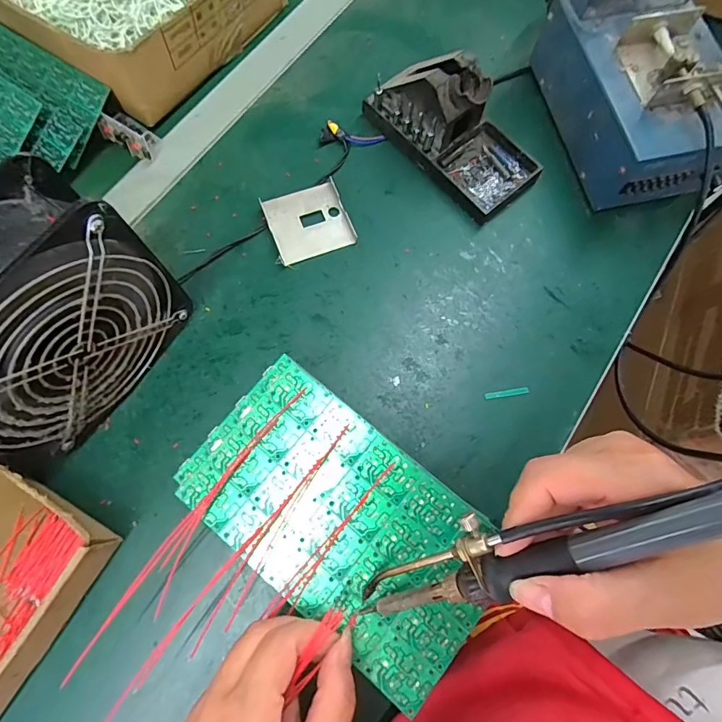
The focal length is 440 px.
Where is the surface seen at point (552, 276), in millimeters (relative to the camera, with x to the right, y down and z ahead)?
(167, -73, 382)

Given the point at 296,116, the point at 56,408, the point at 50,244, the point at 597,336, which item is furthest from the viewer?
the point at 296,116

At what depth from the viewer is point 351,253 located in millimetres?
383

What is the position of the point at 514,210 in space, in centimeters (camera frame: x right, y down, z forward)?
(14.0, -13.7, 40.1)

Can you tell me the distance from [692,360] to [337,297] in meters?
0.538

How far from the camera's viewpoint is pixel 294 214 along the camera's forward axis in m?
0.386

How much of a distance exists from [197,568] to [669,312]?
78.0 cm

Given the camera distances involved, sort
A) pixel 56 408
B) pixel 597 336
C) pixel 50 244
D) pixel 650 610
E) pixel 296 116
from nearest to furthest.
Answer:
pixel 650 610
pixel 50 244
pixel 56 408
pixel 597 336
pixel 296 116

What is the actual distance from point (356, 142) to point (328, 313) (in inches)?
6.88

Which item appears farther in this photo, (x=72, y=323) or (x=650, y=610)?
(x=72, y=323)

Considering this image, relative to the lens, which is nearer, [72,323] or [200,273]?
[72,323]

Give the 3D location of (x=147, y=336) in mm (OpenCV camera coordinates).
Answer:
(-155, -18, 318)

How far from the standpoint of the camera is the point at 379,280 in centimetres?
37.5

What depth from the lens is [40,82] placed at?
40.5 centimetres

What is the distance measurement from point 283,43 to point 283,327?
1.042 feet

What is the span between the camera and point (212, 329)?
36.0cm

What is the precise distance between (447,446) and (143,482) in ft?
0.753

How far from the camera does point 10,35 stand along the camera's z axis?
41.9 centimetres

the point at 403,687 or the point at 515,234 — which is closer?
the point at 403,687

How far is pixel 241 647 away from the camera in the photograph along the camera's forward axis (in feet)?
0.683

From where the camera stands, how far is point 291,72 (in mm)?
444

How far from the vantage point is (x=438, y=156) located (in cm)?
39.8

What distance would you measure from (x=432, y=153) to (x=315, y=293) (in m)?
0.169
